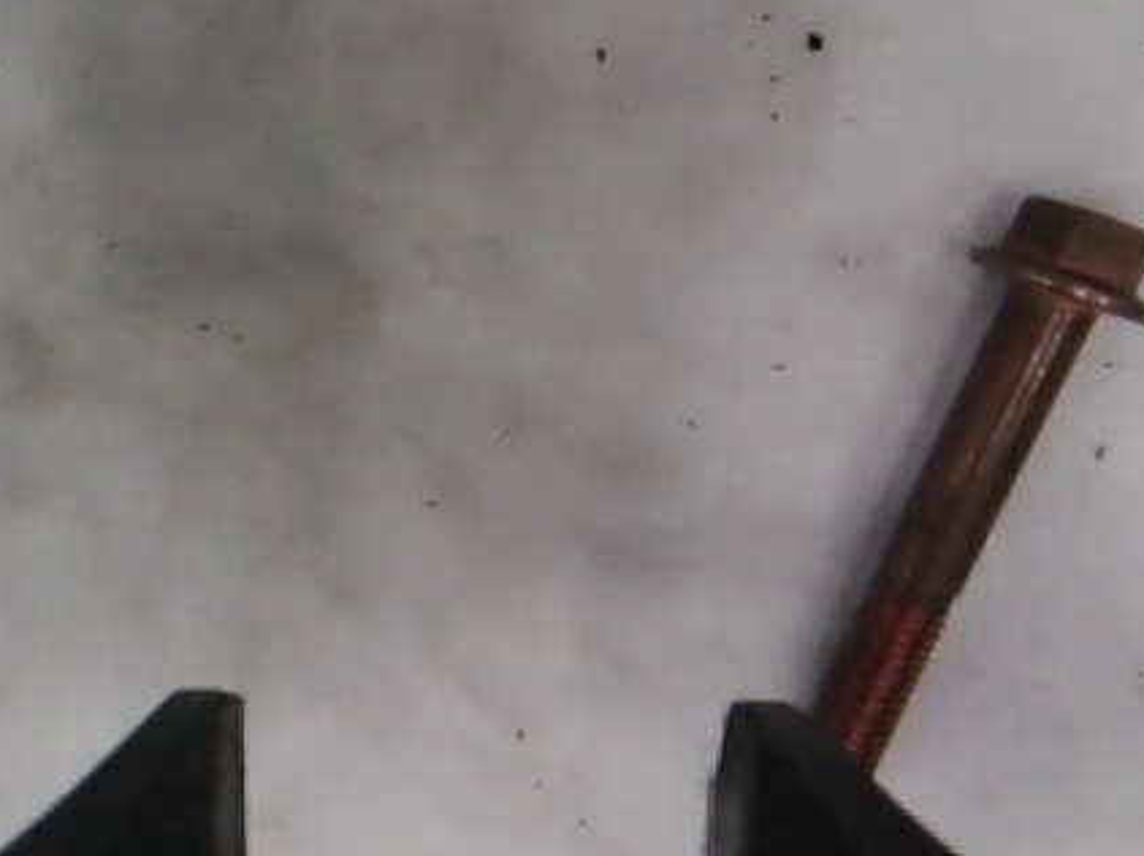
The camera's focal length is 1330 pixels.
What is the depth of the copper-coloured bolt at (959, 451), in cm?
15.3
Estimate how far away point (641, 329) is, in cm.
16.1
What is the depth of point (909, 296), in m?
0.157
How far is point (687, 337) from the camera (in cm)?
16.1
